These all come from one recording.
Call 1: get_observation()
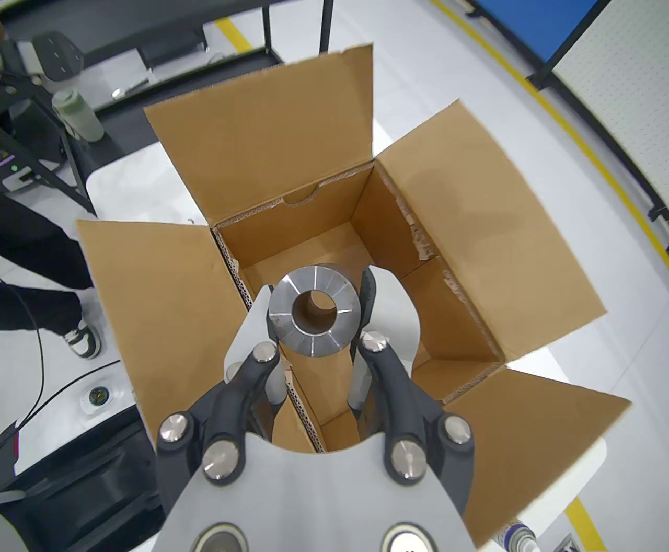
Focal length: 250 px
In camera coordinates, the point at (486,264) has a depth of 0.3 m.
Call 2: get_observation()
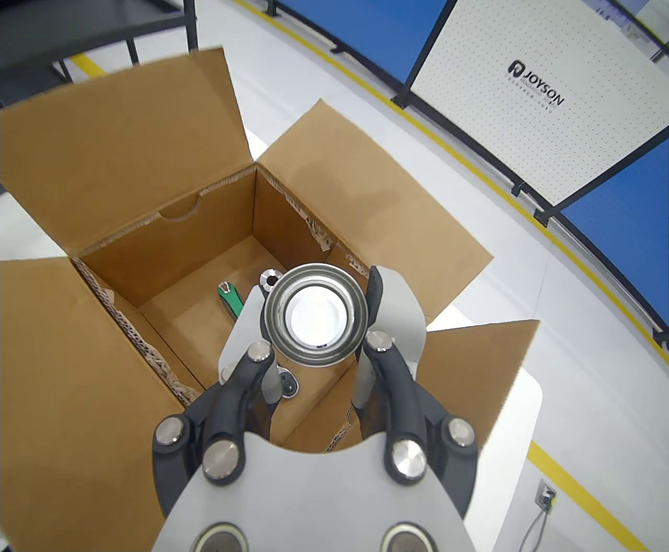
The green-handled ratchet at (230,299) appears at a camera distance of 0.4 m.
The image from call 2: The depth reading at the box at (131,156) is 0.2 m.
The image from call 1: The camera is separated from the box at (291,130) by 0.3 m.
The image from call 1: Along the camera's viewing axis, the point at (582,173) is 1.5 m out.
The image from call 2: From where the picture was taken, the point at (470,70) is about 1.7 m away.
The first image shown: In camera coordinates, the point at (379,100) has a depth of 1.4 m.
